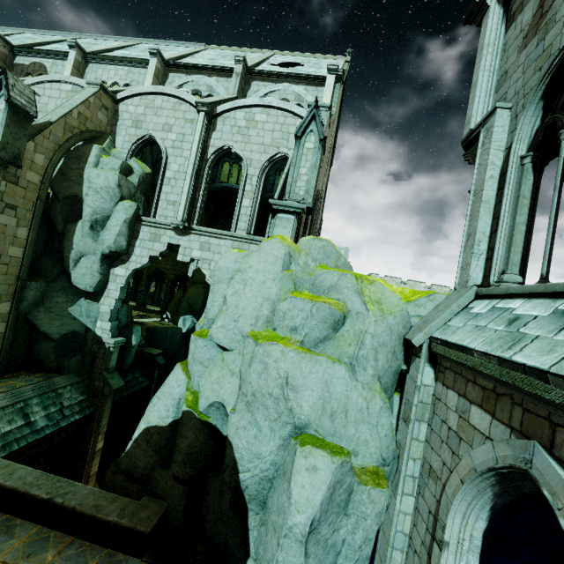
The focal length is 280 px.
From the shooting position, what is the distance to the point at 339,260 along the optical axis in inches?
348

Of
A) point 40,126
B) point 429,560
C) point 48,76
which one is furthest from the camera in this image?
point 48,76

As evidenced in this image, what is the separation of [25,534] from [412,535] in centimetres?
876

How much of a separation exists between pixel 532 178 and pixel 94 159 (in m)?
17.4

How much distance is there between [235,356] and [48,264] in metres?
11.9

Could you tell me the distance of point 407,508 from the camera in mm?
6059

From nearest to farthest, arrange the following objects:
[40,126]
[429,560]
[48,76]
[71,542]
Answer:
[429,560] → [71,542] → [40,126] → [48,76]

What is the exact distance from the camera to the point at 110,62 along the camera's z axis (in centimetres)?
1959

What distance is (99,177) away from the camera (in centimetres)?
1377

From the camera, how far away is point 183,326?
1077 inches

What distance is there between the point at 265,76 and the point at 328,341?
62.5 ft

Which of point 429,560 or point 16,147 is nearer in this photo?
point 429,560

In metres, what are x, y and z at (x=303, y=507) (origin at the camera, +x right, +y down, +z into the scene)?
(0.38, 3.91, 4.90)

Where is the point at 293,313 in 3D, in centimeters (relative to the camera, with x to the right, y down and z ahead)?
(27, 77, 696)

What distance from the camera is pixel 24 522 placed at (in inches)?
271

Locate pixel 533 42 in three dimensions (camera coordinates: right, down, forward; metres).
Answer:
(5.51, -5.24, 6.18)

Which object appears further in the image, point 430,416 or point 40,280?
point 40,280

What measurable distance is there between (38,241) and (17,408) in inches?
290

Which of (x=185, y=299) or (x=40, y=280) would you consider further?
(x=185, y=299)

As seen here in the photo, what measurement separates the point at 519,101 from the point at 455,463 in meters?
7.63

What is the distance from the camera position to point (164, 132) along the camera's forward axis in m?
15.3

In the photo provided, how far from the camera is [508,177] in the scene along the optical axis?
5934mm

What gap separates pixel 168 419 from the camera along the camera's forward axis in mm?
8320
